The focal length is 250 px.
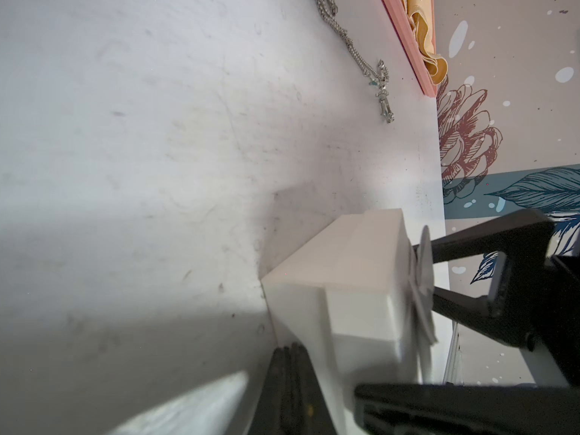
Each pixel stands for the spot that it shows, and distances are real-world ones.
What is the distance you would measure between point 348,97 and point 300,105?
0.206 ft

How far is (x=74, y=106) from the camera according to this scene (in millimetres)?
52

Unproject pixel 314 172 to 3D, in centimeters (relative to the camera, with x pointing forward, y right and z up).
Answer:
(12.8, 1.3, 2.1)

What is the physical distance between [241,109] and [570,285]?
0.526ft

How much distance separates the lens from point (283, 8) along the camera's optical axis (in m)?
0.113

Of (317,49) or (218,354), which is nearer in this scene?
(218,354)

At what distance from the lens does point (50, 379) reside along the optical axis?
0.048m

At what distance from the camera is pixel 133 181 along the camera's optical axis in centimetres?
6.1

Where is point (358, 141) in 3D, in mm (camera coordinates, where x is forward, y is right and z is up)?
(177, 48, 50)

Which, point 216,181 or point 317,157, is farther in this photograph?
point 317,157

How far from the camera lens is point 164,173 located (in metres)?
0.067

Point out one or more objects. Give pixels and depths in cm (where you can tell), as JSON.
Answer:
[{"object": "pink tray", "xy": [410, 45], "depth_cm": 29.2}, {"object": "jewelry box", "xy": [355, 282], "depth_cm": 7.8}, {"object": "necklace", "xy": [382, 87]}, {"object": "desk", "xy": [124, 150], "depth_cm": 5.9}]

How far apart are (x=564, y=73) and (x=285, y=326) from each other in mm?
673

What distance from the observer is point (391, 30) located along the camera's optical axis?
264mm

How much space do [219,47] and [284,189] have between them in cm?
5.3

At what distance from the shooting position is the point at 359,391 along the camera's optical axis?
0.263ft

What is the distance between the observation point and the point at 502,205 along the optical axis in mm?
531

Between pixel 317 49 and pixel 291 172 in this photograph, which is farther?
pixel 317 49
